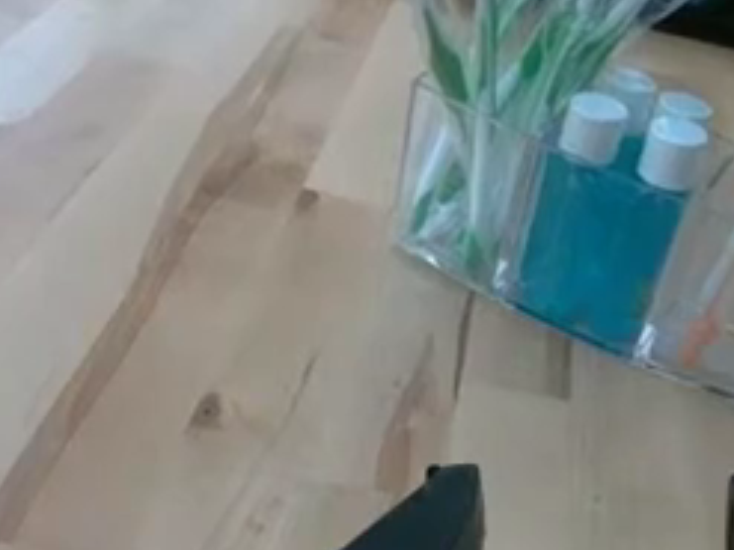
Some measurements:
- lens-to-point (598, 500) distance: 282 mm
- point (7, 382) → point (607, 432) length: 182 mm
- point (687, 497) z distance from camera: 285 mm
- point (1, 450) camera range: 281 mm
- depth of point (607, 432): 302 mm
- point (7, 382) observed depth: 299 mm
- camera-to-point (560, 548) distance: 268 mm
